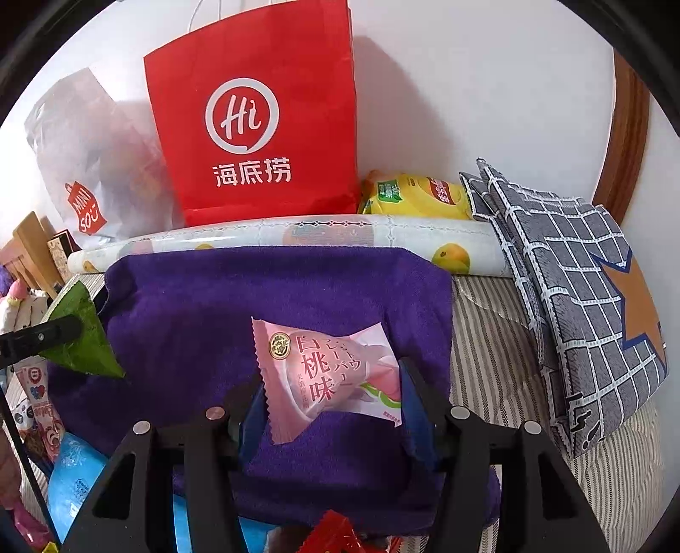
[INFO] the surface at (286, 75) z-depth (cm): 16.6
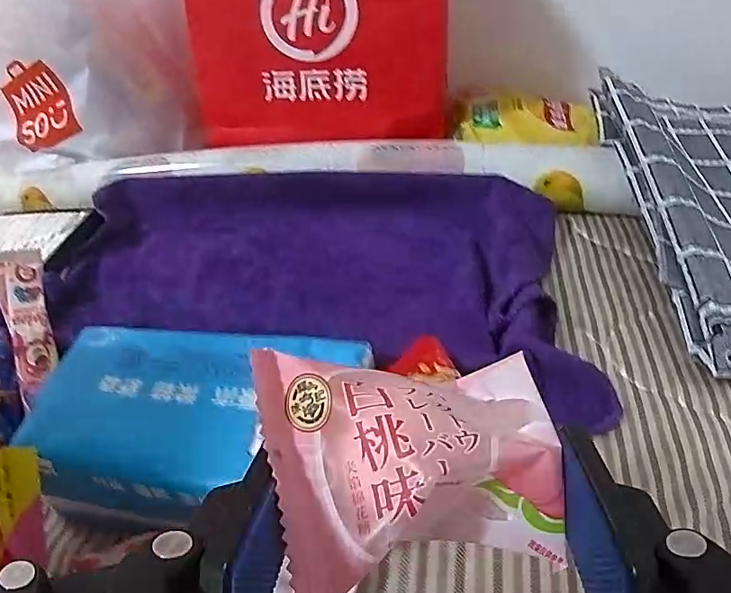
[INFO] the surface at (27, 363) z-depth (cm): 25.9
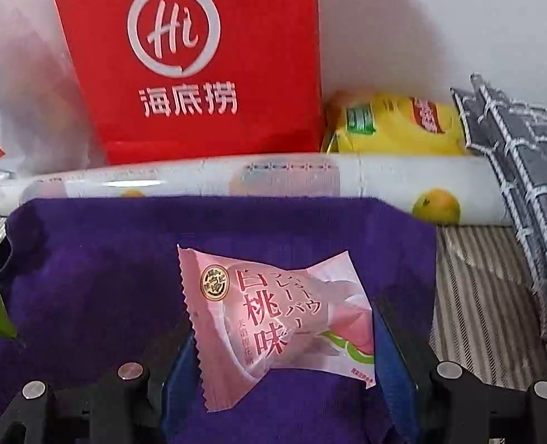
[INFO] the surface at (528, 413) z-depth (cm): 5.4
